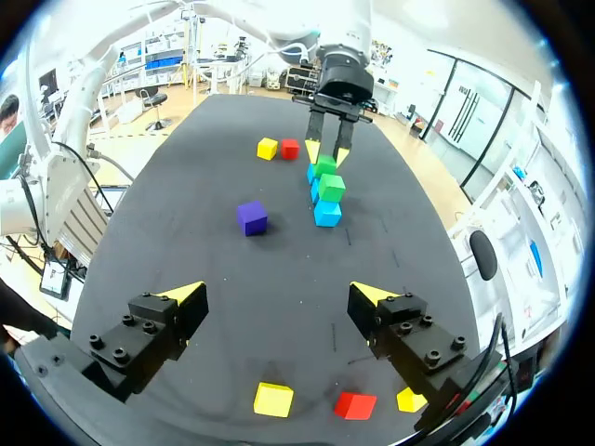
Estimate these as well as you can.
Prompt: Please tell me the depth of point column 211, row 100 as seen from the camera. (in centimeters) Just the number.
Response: 57.1

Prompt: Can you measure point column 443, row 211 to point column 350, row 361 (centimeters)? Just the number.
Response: 246.0

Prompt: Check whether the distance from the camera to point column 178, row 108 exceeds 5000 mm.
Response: No

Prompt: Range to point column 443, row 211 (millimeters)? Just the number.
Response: 1789

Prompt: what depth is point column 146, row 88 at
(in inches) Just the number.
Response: 52.2

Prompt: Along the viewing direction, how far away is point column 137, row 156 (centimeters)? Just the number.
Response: 145.8

